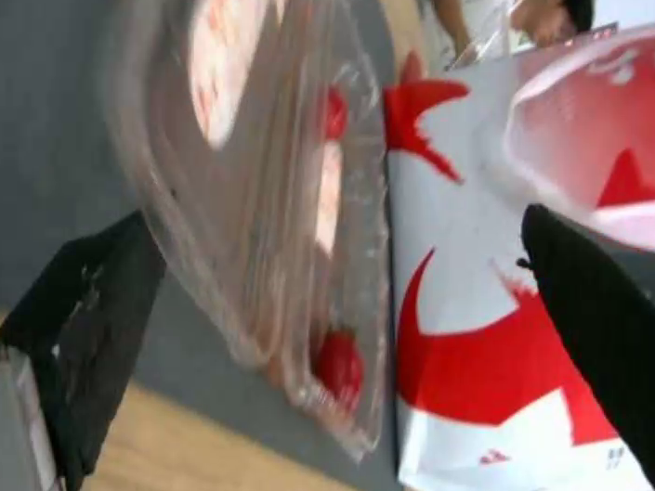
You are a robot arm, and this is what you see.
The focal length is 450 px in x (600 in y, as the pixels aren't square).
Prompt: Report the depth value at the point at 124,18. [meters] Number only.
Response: 0.140

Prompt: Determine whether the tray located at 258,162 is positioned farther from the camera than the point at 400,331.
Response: No.

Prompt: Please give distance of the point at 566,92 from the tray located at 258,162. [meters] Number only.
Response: 0.252

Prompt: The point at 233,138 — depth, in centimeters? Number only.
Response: 19.3

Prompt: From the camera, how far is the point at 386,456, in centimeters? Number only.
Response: 34.3

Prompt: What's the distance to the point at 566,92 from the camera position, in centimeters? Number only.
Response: 33.6

